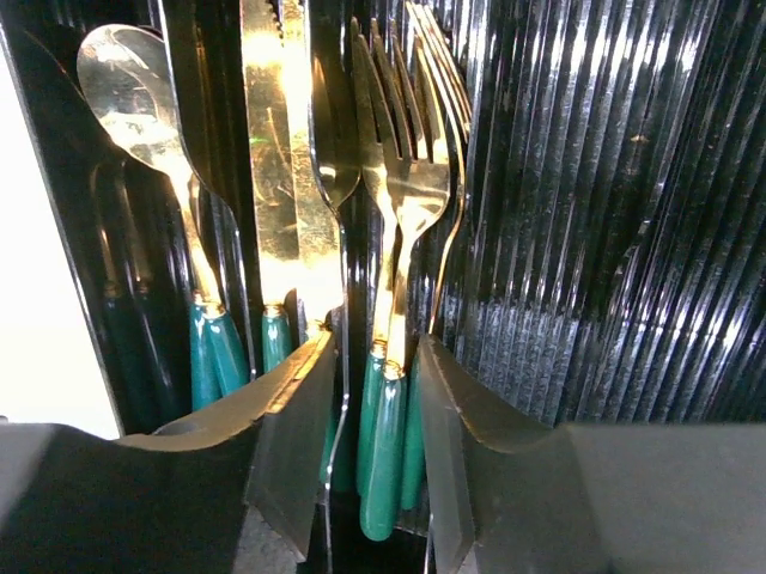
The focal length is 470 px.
From this photo, how wide is the dark green handle at (381, 490)? 0.012 m
How far back from the lens is the fork at (419, 168)? 0.143 m
Which is further into the scene, the dark green handle at (381, 490) or the spoon at (123, 72)? The dark green handle
